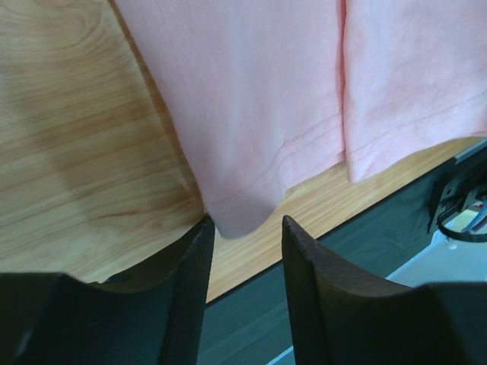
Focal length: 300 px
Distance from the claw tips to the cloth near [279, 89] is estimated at 7 centimeters.
